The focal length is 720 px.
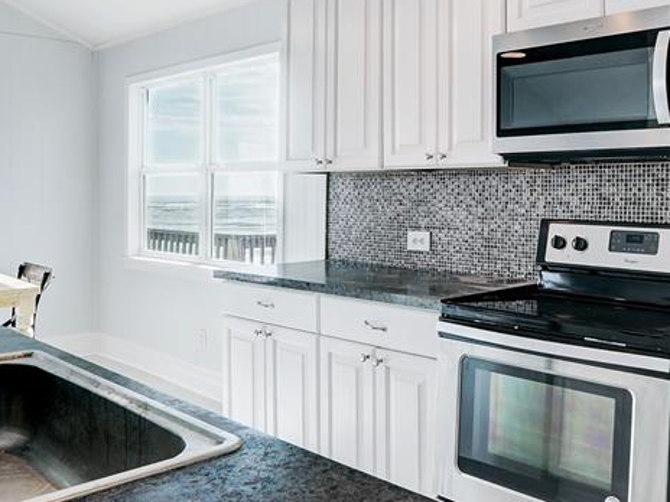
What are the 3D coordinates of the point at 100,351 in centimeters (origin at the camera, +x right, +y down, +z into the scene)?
(-179, 76, 577)

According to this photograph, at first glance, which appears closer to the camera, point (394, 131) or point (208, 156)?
point (394, 131)

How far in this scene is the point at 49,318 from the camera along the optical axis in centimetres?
563

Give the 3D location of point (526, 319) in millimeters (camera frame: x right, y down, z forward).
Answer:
(557, 196, 2066)

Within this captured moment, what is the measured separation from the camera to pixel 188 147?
4973mm

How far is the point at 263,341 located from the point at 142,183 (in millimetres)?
2723

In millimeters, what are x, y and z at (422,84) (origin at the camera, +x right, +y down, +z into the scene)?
(352, -667, 2828)

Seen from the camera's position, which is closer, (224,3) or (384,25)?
(384,25)

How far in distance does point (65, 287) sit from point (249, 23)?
2.66 metres

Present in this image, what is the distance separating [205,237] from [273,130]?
97cm

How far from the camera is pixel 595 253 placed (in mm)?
2506

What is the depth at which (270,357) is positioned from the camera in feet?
10.2

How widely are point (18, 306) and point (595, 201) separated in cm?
292

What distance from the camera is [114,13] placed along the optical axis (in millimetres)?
5044

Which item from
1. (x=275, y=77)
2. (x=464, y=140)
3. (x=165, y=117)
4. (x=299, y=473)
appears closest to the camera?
(x=299, y=473)

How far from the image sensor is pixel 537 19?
242 centimetres

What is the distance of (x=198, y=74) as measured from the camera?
15.6 feet

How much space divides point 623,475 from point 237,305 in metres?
1.89

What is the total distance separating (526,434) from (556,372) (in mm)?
224

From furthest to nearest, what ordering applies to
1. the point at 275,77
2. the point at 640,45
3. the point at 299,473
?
the point at 275,77, the point at 640,45, the point at 299,473

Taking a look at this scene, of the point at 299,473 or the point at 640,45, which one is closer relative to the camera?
the point at 299,473

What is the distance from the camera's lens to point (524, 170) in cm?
285

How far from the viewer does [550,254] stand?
2.63m
